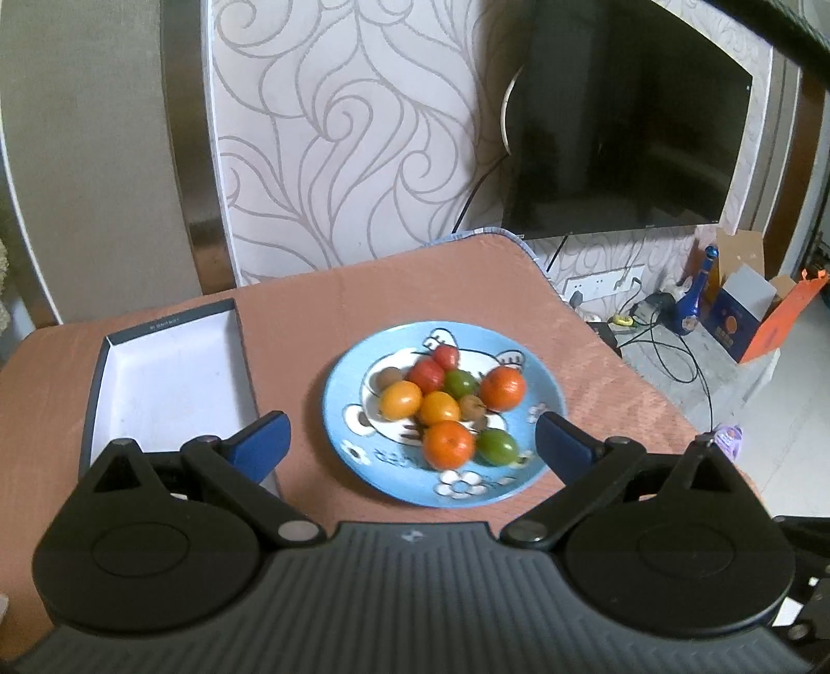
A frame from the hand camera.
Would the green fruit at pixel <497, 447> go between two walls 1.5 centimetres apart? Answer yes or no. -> no
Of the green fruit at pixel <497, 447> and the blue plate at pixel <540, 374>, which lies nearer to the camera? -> the green fruit
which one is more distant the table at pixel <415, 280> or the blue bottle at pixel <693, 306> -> the blue bottle
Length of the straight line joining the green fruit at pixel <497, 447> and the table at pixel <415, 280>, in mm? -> 291 millimetres
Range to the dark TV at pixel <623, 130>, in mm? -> 613 millimetres
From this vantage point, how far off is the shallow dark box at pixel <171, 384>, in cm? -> 34.5 centimetres
